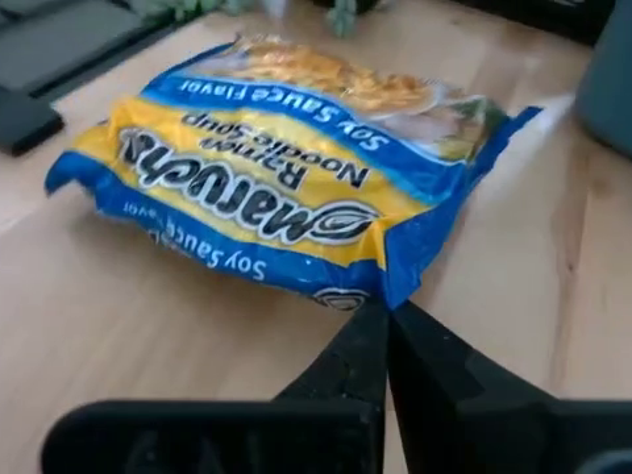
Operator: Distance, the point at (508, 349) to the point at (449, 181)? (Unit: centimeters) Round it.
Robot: approx 6 centimeters
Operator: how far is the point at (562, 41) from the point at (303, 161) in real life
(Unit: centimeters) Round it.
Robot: It's about 24 centimeters.
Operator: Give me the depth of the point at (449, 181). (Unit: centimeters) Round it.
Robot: I'd estimate 12 centimeters.
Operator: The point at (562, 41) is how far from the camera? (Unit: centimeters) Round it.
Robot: It's about 26 centimeters away.
